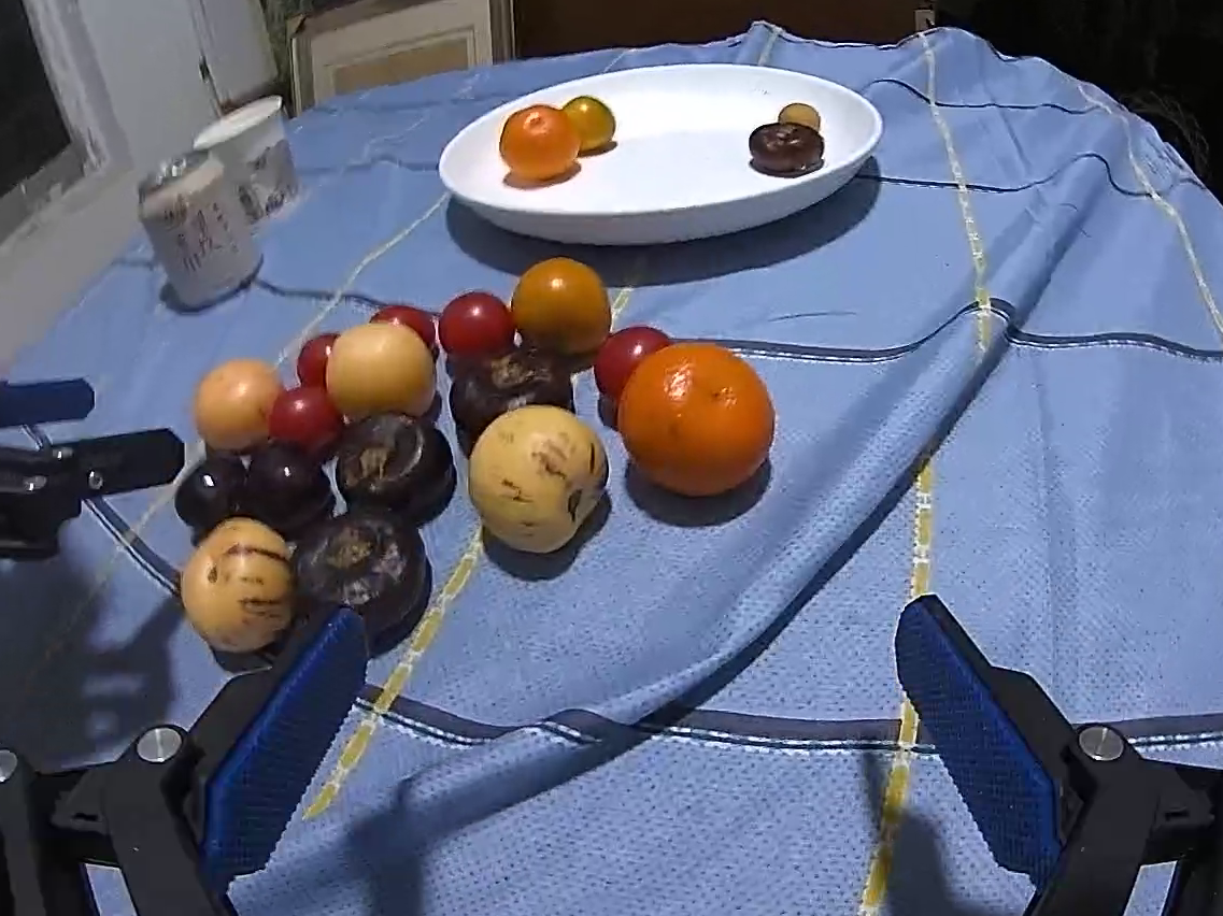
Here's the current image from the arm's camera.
1. From the viewpoint of someone facing the lens, which side is the dark purple fruit seen at (208, 494) on when compared to the orange seen at (692, 411), right or left?
A: right B: left
A
2. If the orange seen at (692, 411) tows the round maroon fruit seen at (477, 324) behind it, which way is the pair heading in the image, left or right?
A: left B: right
B
3. If the round maroon fruit seen at (477, 324) were pushed straight away from the dark purple fruit seen at (208, 494), which way would it move from the camera's view, left or right?
A: left B: right
B
